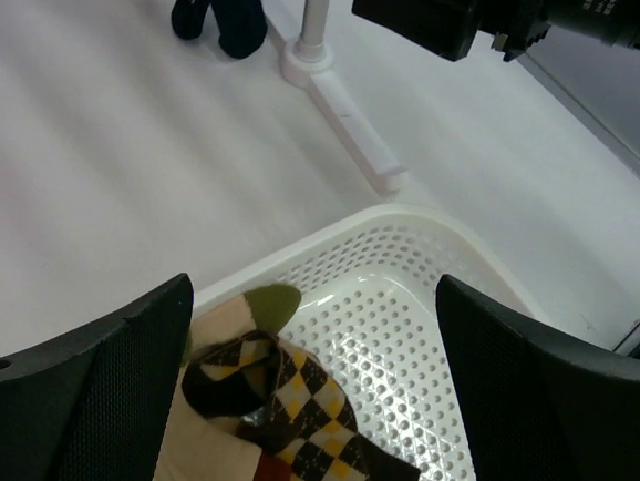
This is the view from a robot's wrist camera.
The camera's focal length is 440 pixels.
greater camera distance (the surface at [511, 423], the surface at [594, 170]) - The surface at [594, 170]
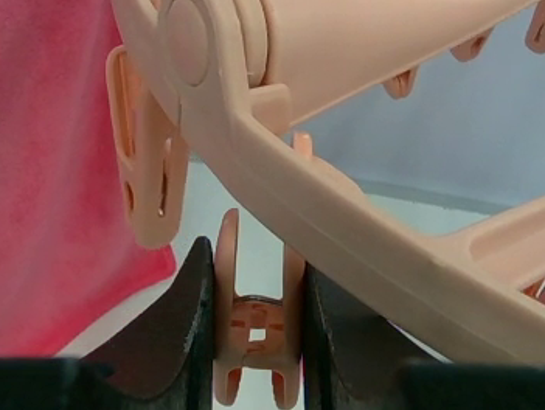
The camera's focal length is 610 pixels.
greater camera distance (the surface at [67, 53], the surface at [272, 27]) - The surface at [67, 53]
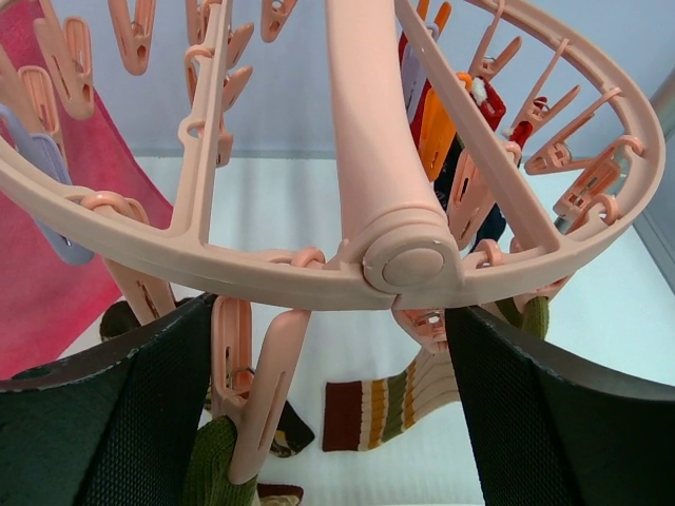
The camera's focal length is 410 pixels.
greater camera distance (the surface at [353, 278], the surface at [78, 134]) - The surface at [78, 134]
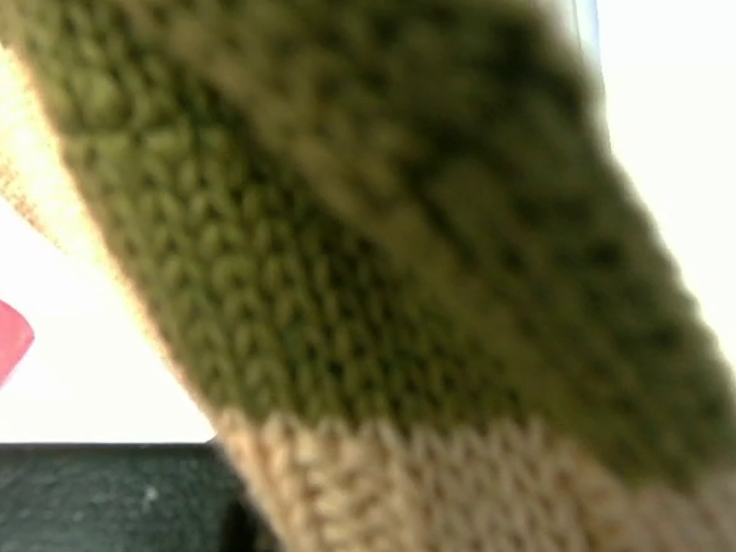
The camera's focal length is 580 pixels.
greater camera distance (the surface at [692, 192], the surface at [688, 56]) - The surface at [688, 56]
